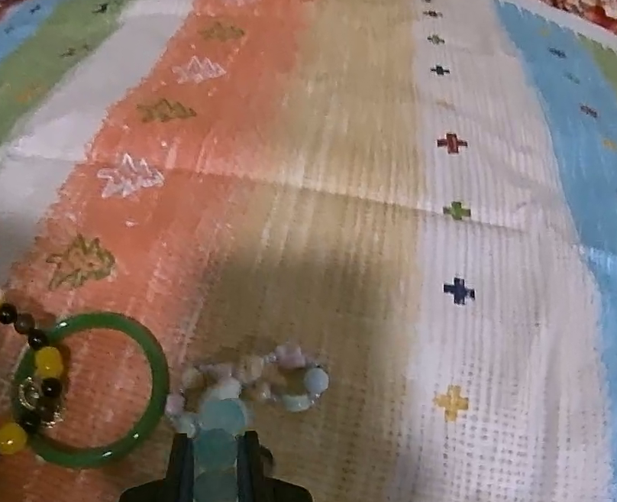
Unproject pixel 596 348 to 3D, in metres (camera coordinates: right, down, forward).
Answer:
(0.153, 0.041, 0.209)

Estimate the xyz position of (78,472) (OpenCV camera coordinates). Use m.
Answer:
(-0.093, 0.089, 0.159)

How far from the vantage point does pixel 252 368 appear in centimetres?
19.0

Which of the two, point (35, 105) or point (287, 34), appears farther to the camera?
point (287, 34)

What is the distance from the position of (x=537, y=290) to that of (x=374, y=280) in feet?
0.297

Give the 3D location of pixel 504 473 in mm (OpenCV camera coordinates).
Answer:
(87, 87, 170)

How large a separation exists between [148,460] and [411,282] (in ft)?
0.479

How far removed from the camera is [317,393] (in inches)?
7.29

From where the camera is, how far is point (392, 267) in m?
0.232

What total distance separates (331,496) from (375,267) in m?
0.112

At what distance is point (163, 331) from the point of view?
0.203m

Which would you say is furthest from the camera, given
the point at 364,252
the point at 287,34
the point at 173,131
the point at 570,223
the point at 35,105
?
the point at 287,34

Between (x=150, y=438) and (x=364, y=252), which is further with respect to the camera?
(x=364, y=252)

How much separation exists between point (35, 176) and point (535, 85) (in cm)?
40.4

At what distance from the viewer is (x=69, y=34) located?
0.405 meters

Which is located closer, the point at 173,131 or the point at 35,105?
the point at 173,131

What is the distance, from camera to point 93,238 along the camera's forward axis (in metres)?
0.235

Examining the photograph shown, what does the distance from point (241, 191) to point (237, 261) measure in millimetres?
50

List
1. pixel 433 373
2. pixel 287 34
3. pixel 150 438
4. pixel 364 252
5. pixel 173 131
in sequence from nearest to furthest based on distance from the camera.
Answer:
pixel 150 438 < pixel 433 373 < pixel 364 252 < pixel 173 131 < pixel 287 34

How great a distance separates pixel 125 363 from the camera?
191 mm

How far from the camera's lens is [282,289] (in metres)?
0.221

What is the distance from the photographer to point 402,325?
21.2cm

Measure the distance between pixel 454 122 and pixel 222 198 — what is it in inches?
6.88
